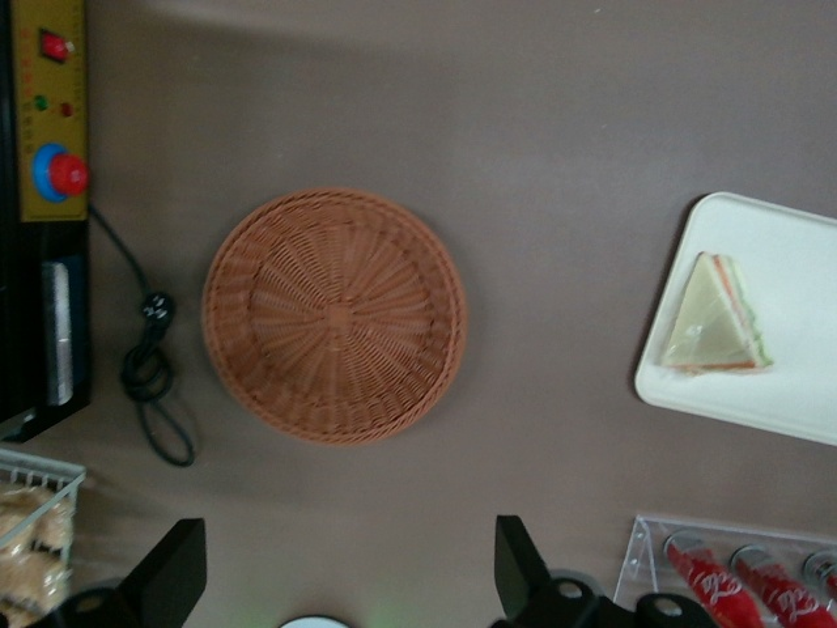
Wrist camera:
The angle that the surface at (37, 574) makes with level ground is 23°.
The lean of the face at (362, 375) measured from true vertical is 85°.
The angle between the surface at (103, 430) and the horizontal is 0°.
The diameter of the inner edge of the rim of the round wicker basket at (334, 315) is 27 cm.
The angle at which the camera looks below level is 78°.
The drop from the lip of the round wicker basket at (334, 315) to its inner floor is 4 cm.
